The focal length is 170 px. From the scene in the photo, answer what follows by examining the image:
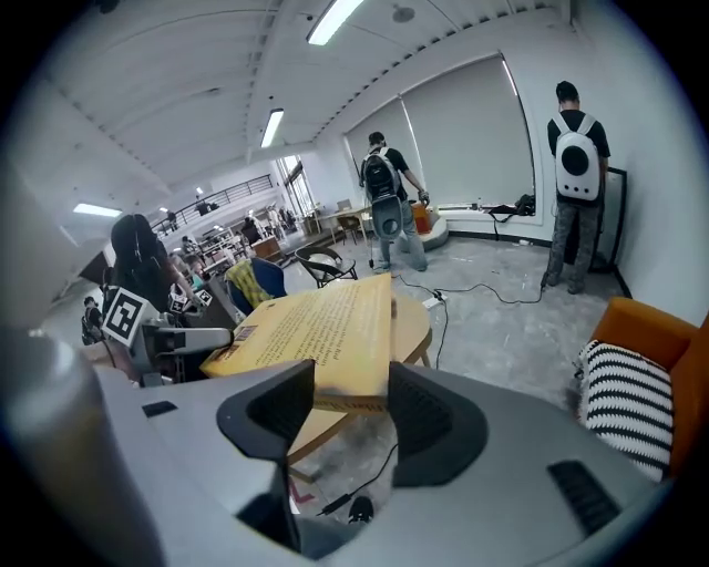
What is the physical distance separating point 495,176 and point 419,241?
1492 mm

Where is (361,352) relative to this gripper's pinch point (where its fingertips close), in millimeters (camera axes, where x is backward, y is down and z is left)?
(-1, -5, -11)

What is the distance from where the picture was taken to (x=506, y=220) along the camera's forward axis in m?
1.685

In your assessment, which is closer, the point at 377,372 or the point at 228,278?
the point at 377,372

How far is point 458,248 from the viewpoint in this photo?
204.4cm

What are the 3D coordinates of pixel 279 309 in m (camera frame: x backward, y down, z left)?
(-0.188, 0.034, 0.089)

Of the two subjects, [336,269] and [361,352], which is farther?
[336,269]

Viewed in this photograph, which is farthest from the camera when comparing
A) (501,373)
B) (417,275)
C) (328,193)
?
(328,193)

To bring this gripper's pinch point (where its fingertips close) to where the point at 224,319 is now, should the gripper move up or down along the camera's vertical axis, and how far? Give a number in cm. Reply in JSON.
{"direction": "down", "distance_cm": 35.7}

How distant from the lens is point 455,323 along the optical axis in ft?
3.550

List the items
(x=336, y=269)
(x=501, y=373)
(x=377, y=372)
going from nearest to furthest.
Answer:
1. (x=377, y=372)
2. (x=501, y=373)
3. (x=336, y=269)

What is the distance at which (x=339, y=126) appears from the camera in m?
2.926

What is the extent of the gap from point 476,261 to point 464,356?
126.9 centimetres

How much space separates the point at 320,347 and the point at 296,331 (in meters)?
0.034

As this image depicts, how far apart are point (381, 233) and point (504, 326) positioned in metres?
1.351

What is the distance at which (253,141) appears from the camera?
2.430m

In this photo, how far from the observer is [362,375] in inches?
3.83

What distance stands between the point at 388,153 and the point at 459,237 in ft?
5.579

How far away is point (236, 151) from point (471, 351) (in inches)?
191.17

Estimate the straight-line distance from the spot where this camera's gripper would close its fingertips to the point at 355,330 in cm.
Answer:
2.4

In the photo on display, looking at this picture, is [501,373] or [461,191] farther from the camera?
[461,191]

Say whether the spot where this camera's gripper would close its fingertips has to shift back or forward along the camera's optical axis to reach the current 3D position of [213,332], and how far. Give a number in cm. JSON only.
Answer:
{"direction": "forward", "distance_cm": 5.7}

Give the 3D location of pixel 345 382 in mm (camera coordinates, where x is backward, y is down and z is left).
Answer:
(-97, 64, 6)

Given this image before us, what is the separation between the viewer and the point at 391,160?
4.705 feet

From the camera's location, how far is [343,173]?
3657 mm

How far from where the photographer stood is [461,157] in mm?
1836

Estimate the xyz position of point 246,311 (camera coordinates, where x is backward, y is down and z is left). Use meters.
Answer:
(-1.041, 0.213, 0.755)
